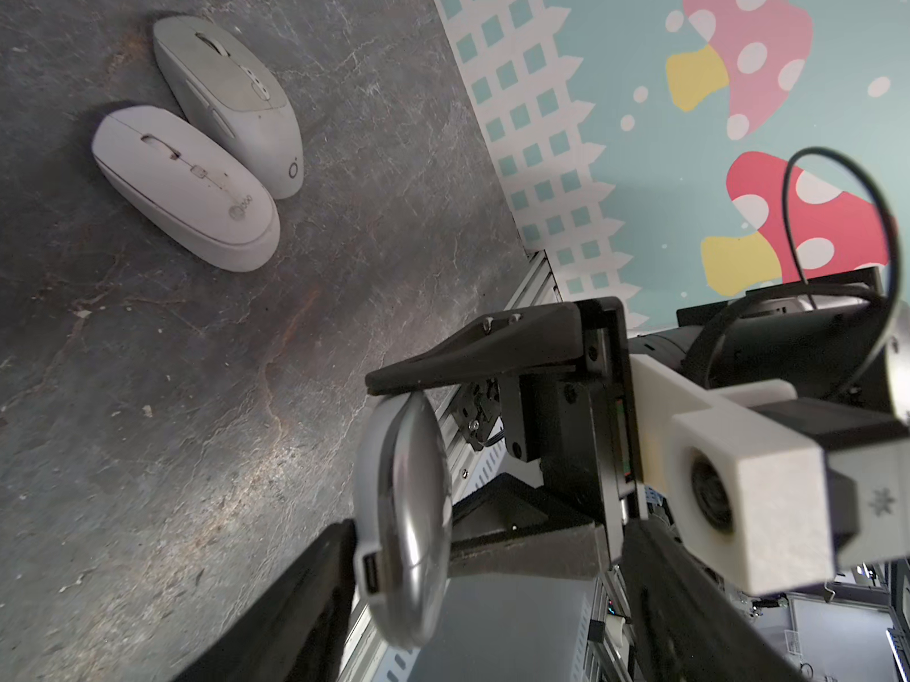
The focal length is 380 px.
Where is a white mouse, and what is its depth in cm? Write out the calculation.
Location: (166, 166)
Edges: (156, 224), (221, 148)
Apparent size = √((221 − 156)² + (224 − 148)²) = 100 px
Real size ≈ 5.8 cm
Depth = focal length × real size / apparent size = 380 × 5.8 / 100 = 22.0 cm
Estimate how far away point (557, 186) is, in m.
0.658
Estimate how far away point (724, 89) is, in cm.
50.4
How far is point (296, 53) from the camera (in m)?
0.323
